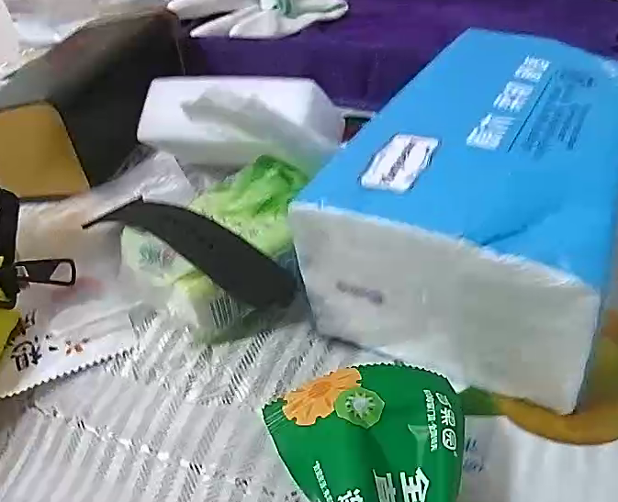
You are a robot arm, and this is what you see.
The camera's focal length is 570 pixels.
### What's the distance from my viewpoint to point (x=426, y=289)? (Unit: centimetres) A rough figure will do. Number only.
15

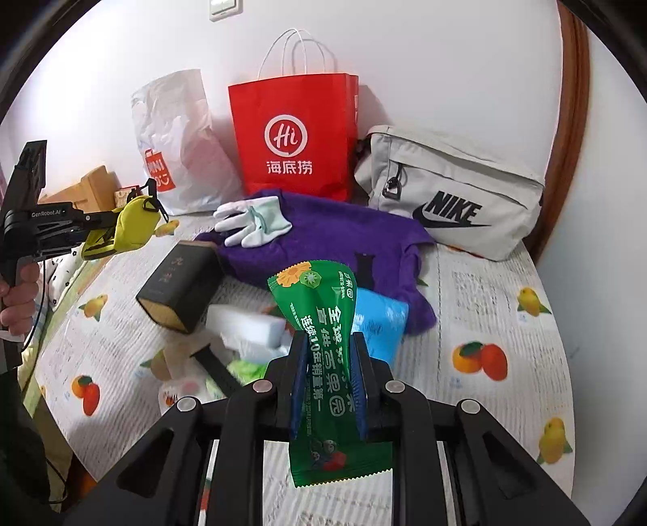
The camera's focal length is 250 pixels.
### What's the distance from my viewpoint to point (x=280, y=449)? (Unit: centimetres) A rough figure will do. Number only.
19

